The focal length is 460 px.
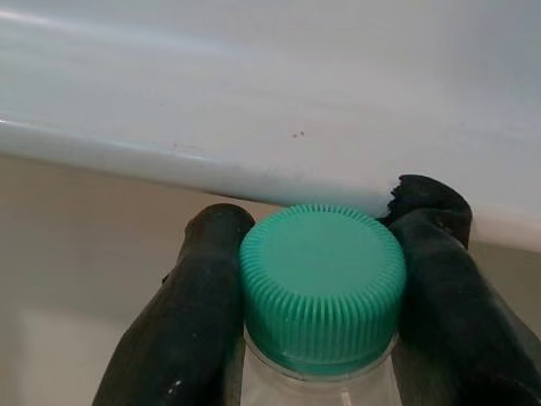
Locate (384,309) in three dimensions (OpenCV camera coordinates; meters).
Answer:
(0.018, 0.017, 0.072)

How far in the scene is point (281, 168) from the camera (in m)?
0.098

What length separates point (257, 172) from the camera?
9.6 centimetres

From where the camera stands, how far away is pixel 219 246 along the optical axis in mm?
80

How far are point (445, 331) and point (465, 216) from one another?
0.034 m

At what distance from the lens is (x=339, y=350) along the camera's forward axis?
71 mm

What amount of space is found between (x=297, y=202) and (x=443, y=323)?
0.041m

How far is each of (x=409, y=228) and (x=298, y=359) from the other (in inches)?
1.26

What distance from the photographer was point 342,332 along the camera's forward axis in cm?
6.9

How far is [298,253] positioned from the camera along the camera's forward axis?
0.268 feet

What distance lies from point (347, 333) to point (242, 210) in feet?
0.117

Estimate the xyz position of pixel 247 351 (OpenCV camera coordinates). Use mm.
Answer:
(-4, 26, 80)

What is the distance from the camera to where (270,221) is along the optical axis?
91 mm

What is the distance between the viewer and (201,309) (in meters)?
0.063

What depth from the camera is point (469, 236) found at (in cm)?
9.7

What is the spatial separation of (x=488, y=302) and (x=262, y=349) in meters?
0.037

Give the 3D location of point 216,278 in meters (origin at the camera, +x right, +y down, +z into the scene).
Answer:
(-0.008, 0.011, 0.070)
